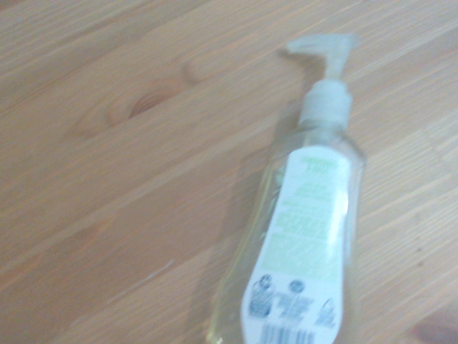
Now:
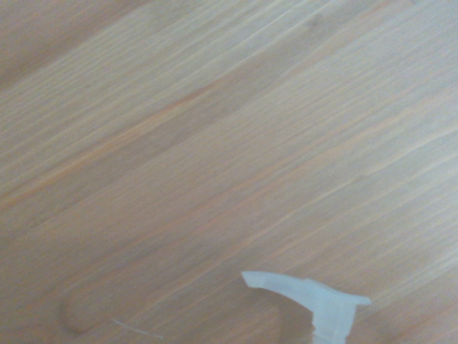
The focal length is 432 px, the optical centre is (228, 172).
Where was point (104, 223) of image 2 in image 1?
[209, 23]
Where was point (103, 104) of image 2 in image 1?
out of view
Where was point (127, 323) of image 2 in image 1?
[225, 78]
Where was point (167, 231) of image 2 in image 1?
[248, 29]
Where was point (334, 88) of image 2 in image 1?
out of view
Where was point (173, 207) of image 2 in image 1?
[251, 16]
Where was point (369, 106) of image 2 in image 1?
out of view
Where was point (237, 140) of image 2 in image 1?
out of view
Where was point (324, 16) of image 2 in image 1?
out of view
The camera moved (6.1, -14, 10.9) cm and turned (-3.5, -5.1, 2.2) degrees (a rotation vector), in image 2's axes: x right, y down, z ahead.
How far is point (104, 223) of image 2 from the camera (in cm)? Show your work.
Same point in image 1: (209, 23)
Lens distortion: small
Without the rotation = (209, 23) rotated by (3.5, 5.1, -2.2) degrees = (241, -7)
Parallax in y = -7 − 223 = -230 px
Pixels from centre = -7 − 172 = -179 px
Depth = (focal length × move down − pixels from centre × move ahead) ÷ parallax = (432 × (-14) − (-179) × 10.9) ÷ (-230) = (-6048 − (-1951.1)) ÷ (-230) = -4096.9 ÷ (-230) = 17.8 cm
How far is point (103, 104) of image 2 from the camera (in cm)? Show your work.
Same point in image 1: out of view, so can't triangulate
Depth ≈ 19.0 cm
